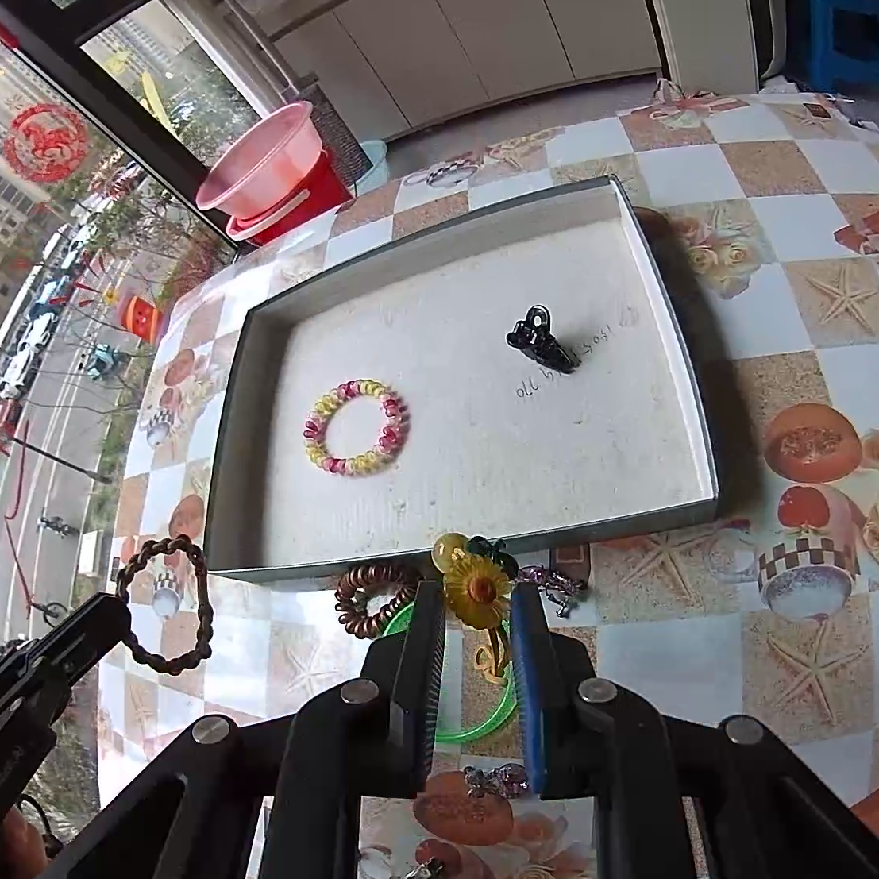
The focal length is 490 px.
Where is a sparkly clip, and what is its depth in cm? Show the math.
Pixel: (528, 337)
Edges: (520, 320), (577, 365)
Span in pixels = sqrt((577 - 520)^2 + (365 - 320)^2) = 73 px
True span ≈ 3.9 cm
Depth = focal length * true span / span in pixels = 490 * 3.9 / 73 = 26.2 cm
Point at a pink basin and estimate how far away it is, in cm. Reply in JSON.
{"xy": [281, 147], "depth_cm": 85.9}
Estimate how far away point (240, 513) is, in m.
0.307
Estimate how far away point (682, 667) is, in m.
0.189
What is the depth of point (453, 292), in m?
0.306
